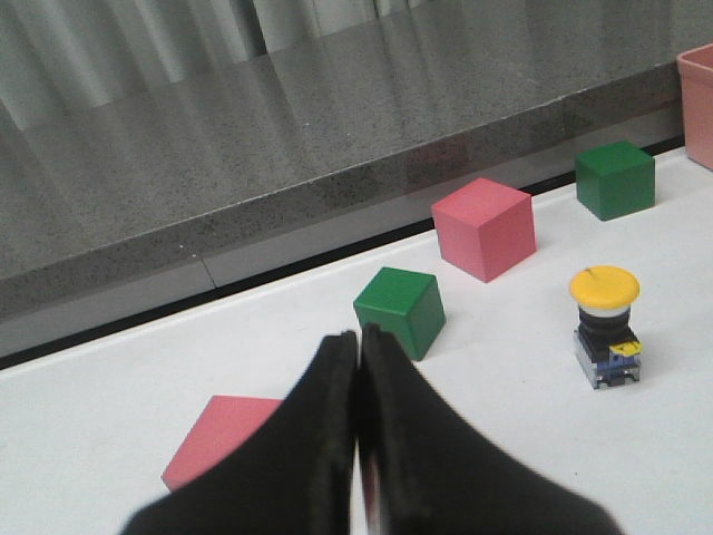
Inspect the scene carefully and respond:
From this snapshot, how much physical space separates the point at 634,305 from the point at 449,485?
39.7 centimetres

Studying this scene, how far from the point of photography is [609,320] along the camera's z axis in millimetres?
329

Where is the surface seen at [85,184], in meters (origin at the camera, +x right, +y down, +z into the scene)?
(-0.328, -0.070, 0.663)

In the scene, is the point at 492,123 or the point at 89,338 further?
the point at 89,338

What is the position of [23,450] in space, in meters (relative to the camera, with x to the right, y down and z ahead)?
(-0.272, 0.169, 0.448)

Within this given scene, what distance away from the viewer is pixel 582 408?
35.0cm

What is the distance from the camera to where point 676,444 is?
0.315 metres

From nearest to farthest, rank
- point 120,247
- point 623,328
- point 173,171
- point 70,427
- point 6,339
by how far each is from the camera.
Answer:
point 623,328 → point 70,427 → point 120,247 → point 6,339 → point 173,171

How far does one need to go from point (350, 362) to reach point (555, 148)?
48.6 cm

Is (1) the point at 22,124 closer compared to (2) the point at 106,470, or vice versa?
(2) the point at 106,470

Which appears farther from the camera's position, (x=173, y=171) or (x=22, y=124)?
(x=22, y=124)

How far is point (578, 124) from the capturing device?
528 mm

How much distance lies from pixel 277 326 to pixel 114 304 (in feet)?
0.577

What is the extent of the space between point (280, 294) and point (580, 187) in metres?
0.307

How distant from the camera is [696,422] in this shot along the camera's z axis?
1.055ft

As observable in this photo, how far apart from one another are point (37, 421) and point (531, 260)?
450mm

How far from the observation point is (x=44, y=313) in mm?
532

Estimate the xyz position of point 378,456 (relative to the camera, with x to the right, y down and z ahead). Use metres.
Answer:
(0.003, 0.033, 0.085)

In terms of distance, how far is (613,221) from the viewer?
49.8 cm

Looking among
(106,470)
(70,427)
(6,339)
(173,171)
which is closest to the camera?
(106,470)

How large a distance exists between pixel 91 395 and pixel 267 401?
0.761 feet

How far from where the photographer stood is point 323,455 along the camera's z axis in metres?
0.072

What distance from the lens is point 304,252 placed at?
0.557m
